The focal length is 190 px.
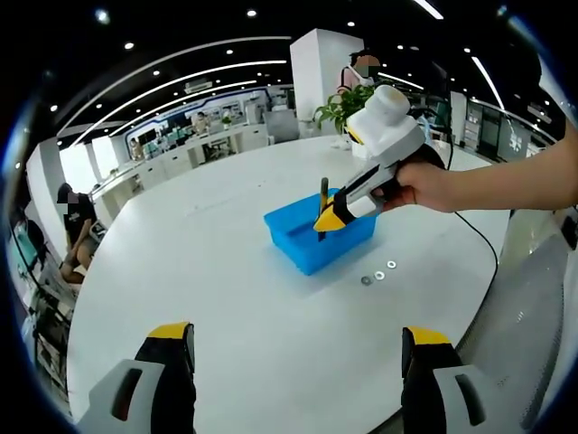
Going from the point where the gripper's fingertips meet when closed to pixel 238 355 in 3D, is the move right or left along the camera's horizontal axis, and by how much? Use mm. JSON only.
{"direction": "left", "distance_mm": 77}

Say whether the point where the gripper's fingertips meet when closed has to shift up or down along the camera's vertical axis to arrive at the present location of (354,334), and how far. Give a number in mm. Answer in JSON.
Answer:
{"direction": "down", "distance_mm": 61}

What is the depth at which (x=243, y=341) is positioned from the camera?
20.4 cm

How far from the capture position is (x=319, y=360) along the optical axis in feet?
0.592

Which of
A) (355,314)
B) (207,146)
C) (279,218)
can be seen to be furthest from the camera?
(207,146)

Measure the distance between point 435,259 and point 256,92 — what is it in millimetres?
6058

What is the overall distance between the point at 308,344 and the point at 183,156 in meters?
2.551

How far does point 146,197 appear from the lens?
27.16 inches

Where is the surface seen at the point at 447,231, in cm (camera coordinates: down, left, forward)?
(-0.6, -31.7, 31.9)

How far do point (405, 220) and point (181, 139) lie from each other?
5.091 metres

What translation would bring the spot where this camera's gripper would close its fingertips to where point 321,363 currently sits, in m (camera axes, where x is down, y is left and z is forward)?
(0.085, -0.022, 0.061)

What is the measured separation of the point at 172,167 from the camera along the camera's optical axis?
6.335 feet

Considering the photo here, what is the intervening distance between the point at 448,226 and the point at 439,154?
0.954 ft

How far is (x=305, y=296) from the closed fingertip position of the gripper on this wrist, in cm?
14.0

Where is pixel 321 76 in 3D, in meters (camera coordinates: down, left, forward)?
(-2.340, -0.332, 2.094)

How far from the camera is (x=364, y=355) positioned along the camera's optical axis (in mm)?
176

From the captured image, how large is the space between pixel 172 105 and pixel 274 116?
13.197ft

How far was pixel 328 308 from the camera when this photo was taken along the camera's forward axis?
0.233 m

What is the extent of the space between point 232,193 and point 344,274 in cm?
42.2

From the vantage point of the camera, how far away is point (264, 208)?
0.450 m

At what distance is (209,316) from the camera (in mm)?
233

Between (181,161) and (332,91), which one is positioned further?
(332,91)

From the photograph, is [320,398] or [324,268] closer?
[320,398]

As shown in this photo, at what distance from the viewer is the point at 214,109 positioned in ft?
13.520

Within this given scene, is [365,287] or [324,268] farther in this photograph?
[324,268]

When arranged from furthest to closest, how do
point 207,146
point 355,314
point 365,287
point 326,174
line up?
1. point 207,146
2. point 326,174
3. point 365,287
4. point 355,314

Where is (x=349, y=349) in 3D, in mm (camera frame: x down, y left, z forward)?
(132, -58, 186)
